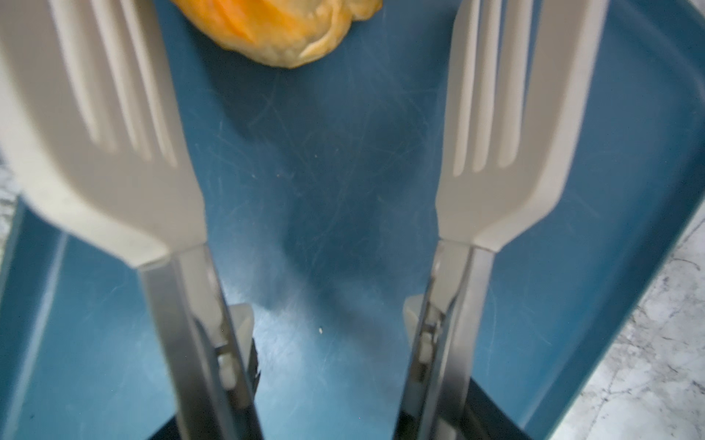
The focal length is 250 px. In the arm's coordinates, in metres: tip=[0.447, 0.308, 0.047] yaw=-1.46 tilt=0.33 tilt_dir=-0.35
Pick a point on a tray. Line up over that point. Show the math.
Tray: pixel (314, 144)
Going straight down, the gripper lands at: (332, 316)
Gap right in the image ≈ -0.007 m
Gap up in the image ≈ 0.074 m
Image right, in the arm's axes = (cos(yaw), sin(yaw)) = (cos(-1.46), sin(-1.46)) = (0.111, -0.994)
Image up, in the arm's axes = (-sin(yaw), cos(yaw)) = (0.994, 0.111)
Move = gap right · image right + gap up · image up = -0.007 · (0.111, -0.994) + 0.074 · (0.994, 0.111) = (0.073, 0.015) m
New position = tip + move = (0.447, 0.308) + (0.073, 0.015) = (0.520, 0.323) m
Length of the move = √(0.073² + 0.015²) = 0.075 m
Lined up to begin with (within 0.02 m)? 0.075 ≥ 0.02, so no
